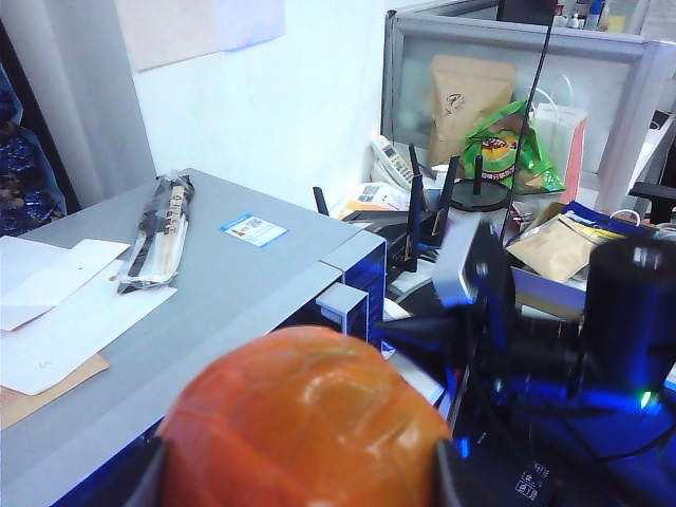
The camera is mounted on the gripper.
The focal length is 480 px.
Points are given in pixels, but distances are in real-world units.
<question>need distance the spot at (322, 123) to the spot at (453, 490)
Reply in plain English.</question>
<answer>Around 37.8 inches, point to point.</answer>
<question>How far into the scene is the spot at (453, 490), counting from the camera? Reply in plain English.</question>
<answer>The spot at (453, 490) sits about 3.2 inches away.</answer>
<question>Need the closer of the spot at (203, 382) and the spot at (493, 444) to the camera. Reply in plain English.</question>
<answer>The closer one is the spot at (203, 382).</answer>
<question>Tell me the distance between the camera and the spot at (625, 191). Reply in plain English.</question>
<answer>41.5 inches.</answer>
